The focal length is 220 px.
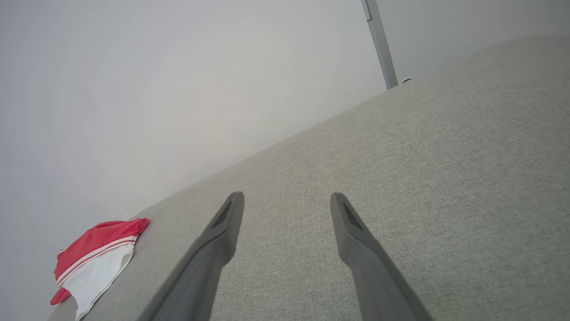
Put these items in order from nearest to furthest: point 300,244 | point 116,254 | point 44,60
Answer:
point 300,244, point 116,254, point 44,60

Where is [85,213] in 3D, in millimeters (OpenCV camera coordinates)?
(-821, 151, 869)

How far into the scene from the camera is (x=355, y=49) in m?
0.532

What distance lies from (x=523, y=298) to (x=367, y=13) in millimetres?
586

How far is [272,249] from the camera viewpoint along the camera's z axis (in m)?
0.232

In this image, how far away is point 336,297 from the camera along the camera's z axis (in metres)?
0.168

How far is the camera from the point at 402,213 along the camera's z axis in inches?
7.42

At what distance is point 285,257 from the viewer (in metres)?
0.216

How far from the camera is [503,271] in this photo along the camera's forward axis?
13.0cm

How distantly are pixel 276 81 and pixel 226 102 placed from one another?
0.150 m

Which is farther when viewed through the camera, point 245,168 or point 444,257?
point 245,168

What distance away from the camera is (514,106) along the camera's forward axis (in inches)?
8.28

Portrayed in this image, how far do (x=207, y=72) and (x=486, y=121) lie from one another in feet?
1.906

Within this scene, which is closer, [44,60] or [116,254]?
[116,254]

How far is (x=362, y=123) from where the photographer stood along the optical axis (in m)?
0.328

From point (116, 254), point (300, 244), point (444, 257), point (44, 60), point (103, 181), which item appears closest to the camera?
point (444, 257)

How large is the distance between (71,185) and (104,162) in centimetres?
21.1

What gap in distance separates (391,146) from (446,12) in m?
0.510

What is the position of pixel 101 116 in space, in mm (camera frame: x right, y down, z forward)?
(-548, -178, 633)

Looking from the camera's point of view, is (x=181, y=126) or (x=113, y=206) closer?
(x=181, y=126)

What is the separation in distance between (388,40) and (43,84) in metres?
0.946

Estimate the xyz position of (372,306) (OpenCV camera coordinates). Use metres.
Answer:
(0.026, 0.039, 0.065)

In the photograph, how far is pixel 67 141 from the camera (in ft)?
2.218
